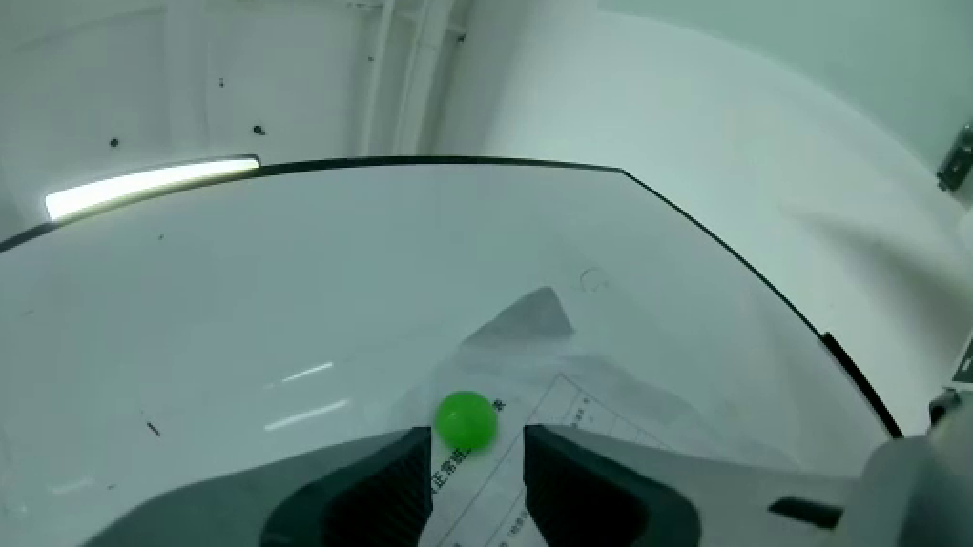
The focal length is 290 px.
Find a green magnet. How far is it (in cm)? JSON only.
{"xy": [466, 418], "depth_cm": 13.4}
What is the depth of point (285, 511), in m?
0.045
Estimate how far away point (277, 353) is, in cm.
13.8
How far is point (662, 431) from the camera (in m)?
0.159
